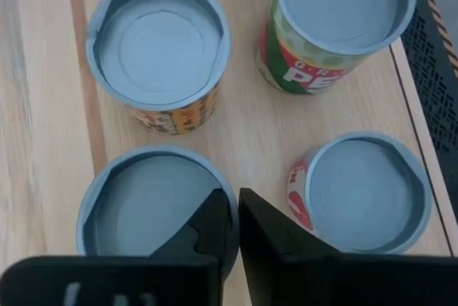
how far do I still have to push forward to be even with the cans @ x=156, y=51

The approach-axis offset between the TCP and the cans @ x=156, y=51 is 1.7 in.

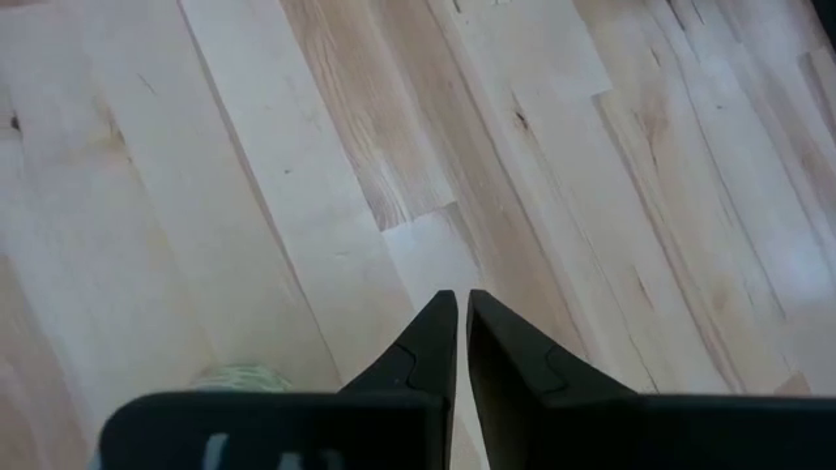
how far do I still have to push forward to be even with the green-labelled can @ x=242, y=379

The approach-axis offset between the TCP and the green-labelled can @ x=242, y=379 is 1.9 in.

